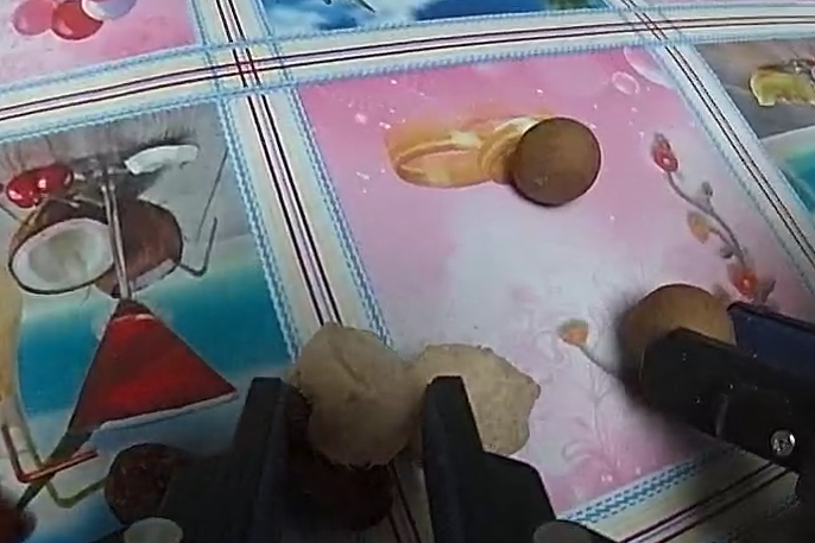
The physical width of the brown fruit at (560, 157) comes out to 2.3 centimeters.
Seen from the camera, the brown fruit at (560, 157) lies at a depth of 17.3 centimeters.
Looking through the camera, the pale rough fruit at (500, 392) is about 13.4 centimeters away.
